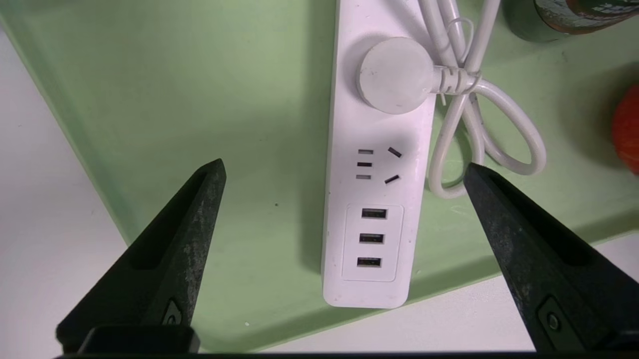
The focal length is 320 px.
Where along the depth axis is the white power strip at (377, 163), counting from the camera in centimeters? 15.9
